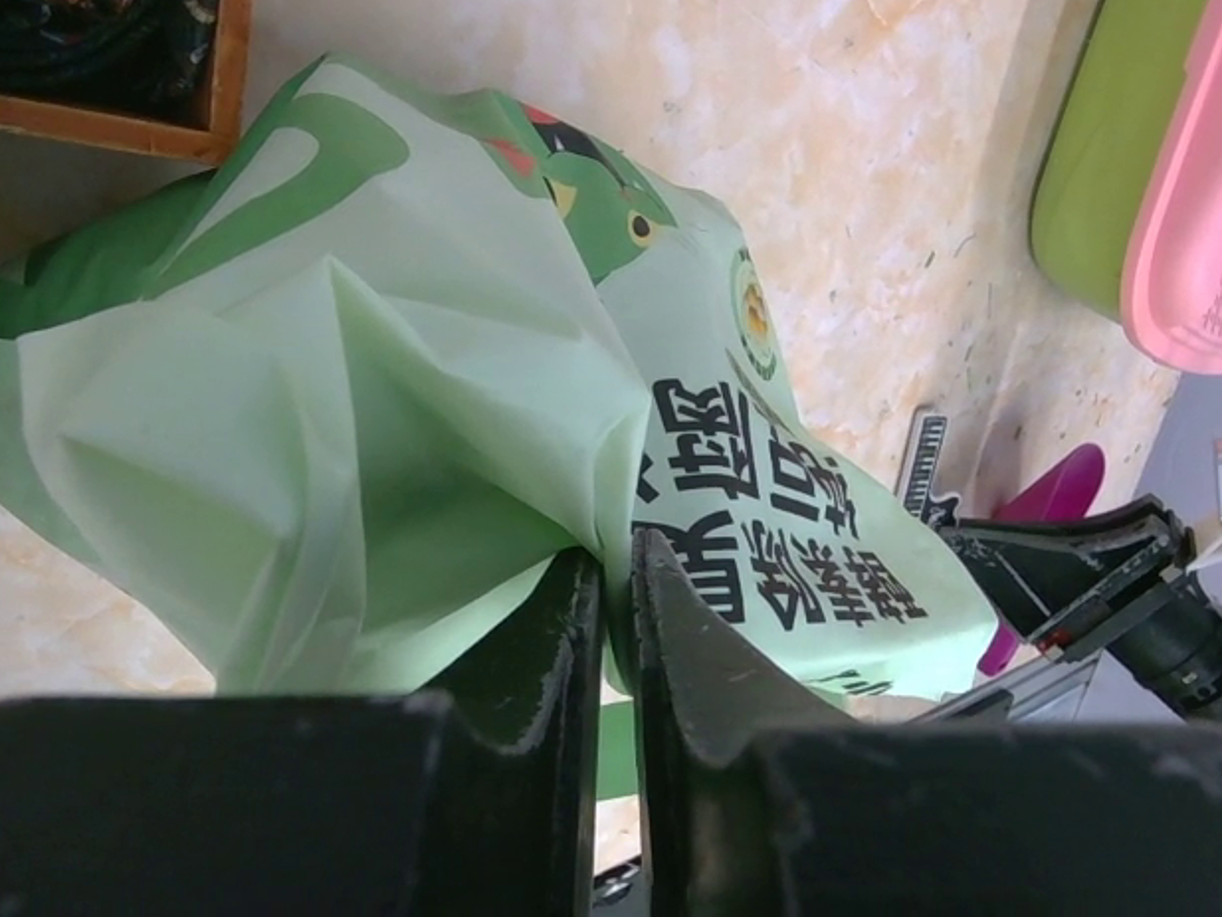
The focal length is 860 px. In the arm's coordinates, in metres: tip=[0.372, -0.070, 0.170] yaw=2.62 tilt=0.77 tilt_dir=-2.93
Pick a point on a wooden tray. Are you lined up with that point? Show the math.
Wooden tray: pixel (193, 139)
Where the gripper would land if lowered straight down: (323, 349)
Gap right in the image: about -0.037 m
Gap up in the image: about 0.065 m
Image right, in the arm's axes = (cos(yaw), sin(yaw)) = (cos(2.62), sin(2.62)) = (-0.867, 0.498)
Image up, in the arm's axes = (-sin(yaw), cos(yaw)) = (-0.498, -0.867)
Move = gap right * image right + gap up * image up = -0.037 * (-0.867, 0.498) + 0.065 * (-0.498, -0.867) = (0.000, -0.075) m
New position = tip + move = (0.372, -0.070) + (0.000, -0.075) = (0.372, -0.145) m
Length of the move = sqrt(0.000^2 + (-0.075)^2) = 0.075 m
Lined up (within 0.02 m)? 0.075 >= 0.02, so no
